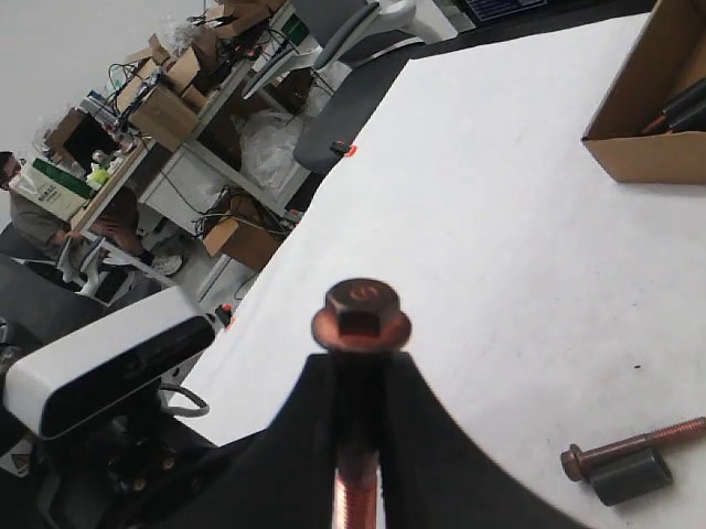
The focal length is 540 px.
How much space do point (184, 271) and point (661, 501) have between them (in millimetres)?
2970

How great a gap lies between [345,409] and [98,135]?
309.1cm

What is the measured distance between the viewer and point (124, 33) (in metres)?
3.15

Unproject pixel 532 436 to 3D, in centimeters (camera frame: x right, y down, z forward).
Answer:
(10.0, 11.3, 31.5)

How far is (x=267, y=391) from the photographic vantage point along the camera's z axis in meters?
0.54

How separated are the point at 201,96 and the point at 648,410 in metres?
2.04

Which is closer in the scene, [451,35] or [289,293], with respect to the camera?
[289,293]

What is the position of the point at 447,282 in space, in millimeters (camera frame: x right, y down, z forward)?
(72, 34, 450)

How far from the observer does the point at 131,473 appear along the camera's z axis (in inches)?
7.33

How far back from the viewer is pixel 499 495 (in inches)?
2.80

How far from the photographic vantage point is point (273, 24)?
6.755 ft

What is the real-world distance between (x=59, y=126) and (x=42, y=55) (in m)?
0.50

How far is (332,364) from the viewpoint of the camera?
0.10 m

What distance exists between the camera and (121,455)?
0.19 meters

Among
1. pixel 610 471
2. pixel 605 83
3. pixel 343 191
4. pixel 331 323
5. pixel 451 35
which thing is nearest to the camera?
pixel 331 323

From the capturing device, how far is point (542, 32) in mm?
590

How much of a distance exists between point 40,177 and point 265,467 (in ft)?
9.34

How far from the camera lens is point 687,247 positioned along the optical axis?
30.5 centimetres

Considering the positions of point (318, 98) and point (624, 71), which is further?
point (318, 98)

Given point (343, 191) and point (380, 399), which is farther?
point (343, 191)

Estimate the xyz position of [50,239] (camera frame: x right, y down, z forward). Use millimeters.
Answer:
(-1541, -12, 2704)

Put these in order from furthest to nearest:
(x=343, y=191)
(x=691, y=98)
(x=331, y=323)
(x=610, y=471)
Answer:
(x=343, y=191)
(x=691, y=98)
(x=610, y=471)
(x=331, y=323)

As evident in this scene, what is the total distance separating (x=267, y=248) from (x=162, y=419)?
7.143 feet
